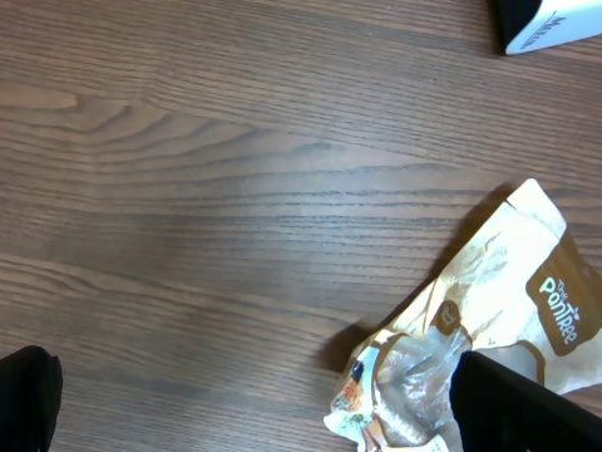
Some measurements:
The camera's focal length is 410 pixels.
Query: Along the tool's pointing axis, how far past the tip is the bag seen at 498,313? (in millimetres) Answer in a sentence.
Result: The approach depth from the fingertips to the bag seen at 498,313 is about 162 millimetres.
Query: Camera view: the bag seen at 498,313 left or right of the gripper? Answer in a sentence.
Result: Relative to the gripper, the bag seen at 498,313 is on the right.
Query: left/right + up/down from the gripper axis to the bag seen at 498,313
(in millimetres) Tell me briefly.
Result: Move 180 millimetres to the right and 110 millimetres down.
